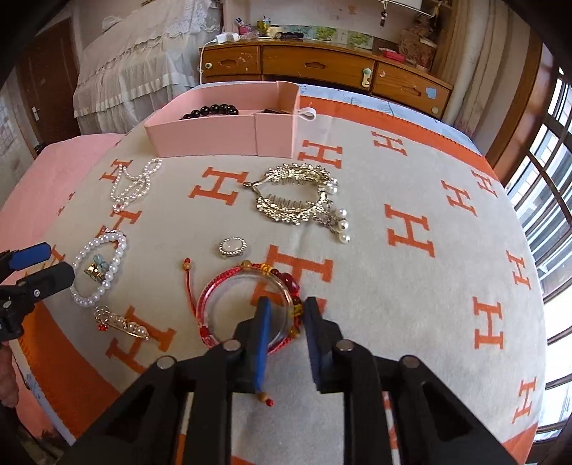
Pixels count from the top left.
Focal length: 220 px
range to the point at (x=264, y=119) (millimetres):
175
measured depth of the point at (x=257, y=194) (millimetres):
180
the point at (x=254, y=144) distance to camera (millimetres):
200
greater camera distance (the point at (x=368, y=274), the point at (x=230, y=99)):
point at (x=230, y=99)
d(the point at (x=365, y=260), the point at (x=283, y=288)) (millimetres):
62
depth reading for the point at (x=365, y=260) (millimetres):
148
sensor-to-point at (x=283, y=288) distance (millimetres):
132
